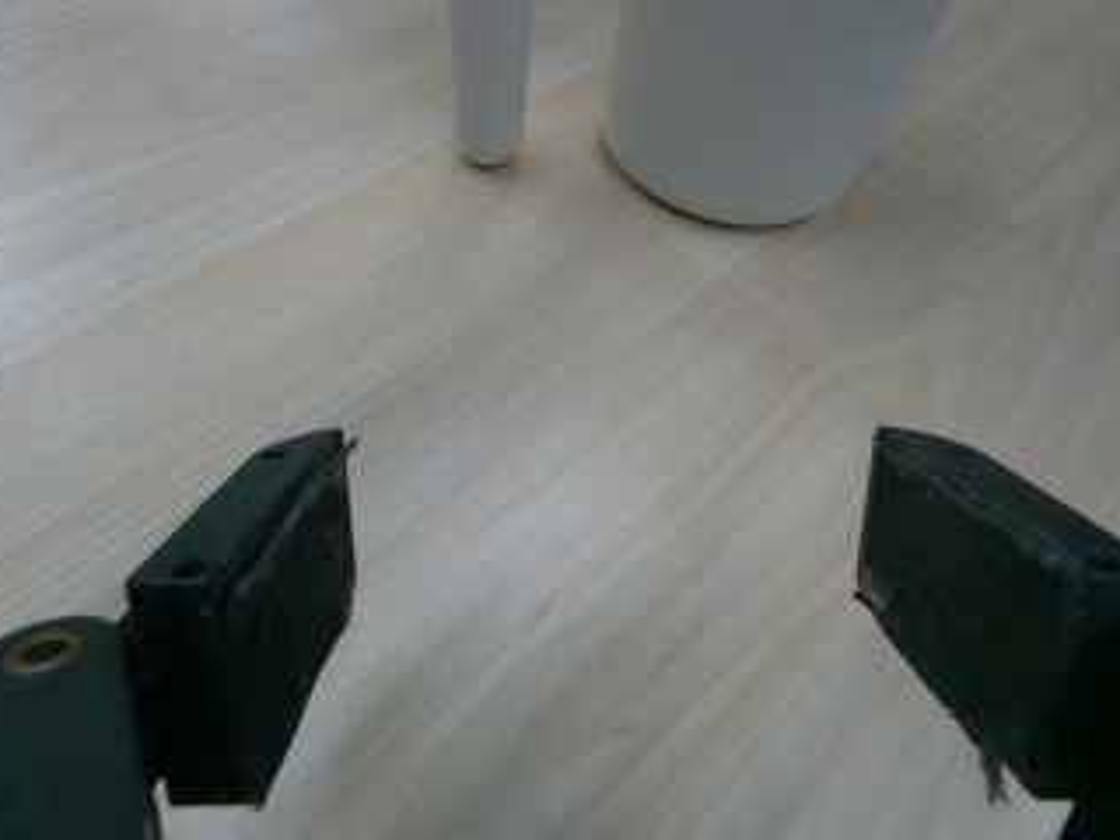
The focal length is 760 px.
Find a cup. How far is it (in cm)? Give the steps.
Pixel: (761, 106)
Opposite edges: (607, 113), (894, 113)
Apparent span = 894 - 607 = 287 px
True span ≈ 6.9 cm
Depth = focal length · true span / apparent span = 760 · 6.9 / 287 = 18.3 cm
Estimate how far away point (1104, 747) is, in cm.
6.3
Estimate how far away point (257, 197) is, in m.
0.186
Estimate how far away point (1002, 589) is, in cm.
6.5
